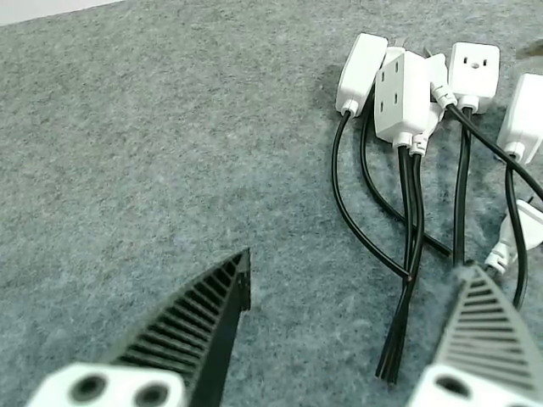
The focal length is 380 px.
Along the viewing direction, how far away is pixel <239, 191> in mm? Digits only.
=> 234
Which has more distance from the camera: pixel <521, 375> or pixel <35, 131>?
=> pixel <35, 131>
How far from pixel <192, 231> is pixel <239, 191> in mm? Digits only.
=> 38
